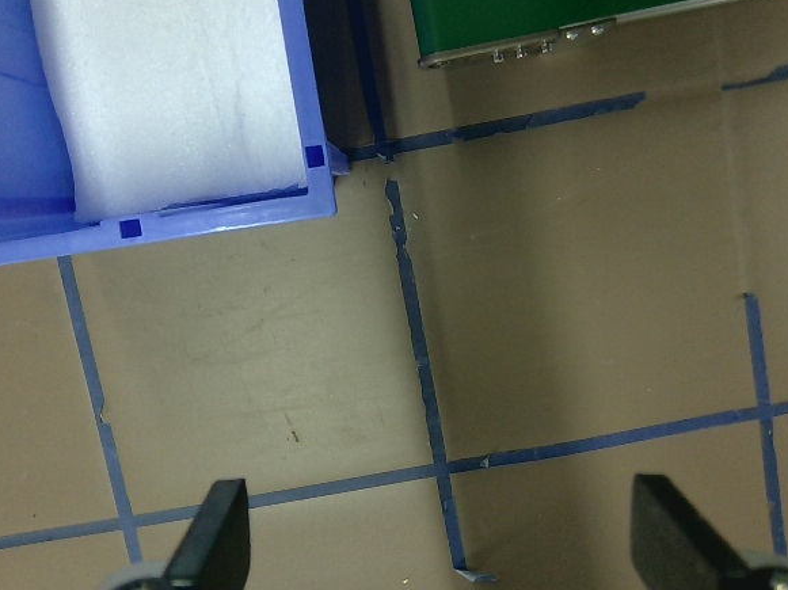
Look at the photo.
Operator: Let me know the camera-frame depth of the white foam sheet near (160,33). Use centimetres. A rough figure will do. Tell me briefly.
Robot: About 40 cm from the camera.
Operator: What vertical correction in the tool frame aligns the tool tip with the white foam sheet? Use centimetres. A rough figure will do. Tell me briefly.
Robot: Nudge it 18 cm up.
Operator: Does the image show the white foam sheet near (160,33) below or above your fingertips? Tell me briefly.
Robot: The white foam sheet near (160,33) appears above the fingertips in the image.
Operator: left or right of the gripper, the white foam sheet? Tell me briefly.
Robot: Left for the white foam sheet.
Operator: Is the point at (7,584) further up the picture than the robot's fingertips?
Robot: No.
